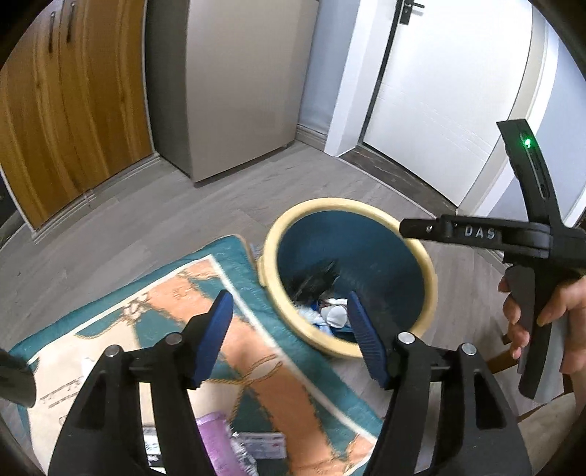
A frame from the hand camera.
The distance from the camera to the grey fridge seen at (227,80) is 552 millimeters.
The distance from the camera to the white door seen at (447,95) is 745 millimeters.
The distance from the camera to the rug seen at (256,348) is 229 millimeters.
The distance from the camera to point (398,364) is 63 millimeters.
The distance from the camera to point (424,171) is 1063 millimeters.
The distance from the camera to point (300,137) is 1098 millimeters.
